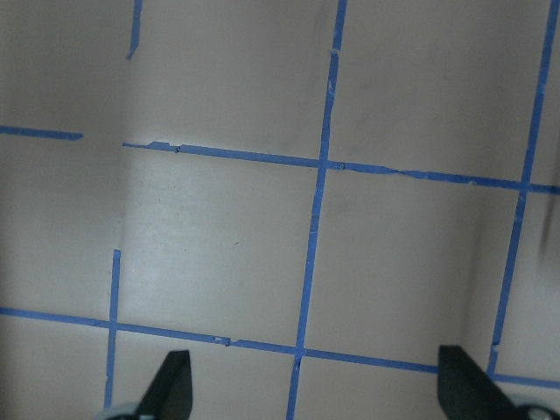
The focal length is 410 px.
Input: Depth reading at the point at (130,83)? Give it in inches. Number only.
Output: 19.6
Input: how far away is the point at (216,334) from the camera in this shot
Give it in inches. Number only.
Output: 20.6
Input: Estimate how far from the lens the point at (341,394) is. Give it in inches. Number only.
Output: 20.4
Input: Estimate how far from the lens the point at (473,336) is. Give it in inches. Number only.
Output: 19.6
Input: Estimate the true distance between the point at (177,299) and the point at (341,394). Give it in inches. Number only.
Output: 9.5
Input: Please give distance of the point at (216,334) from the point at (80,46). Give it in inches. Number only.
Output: 15.6
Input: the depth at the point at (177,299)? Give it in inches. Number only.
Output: 20.6
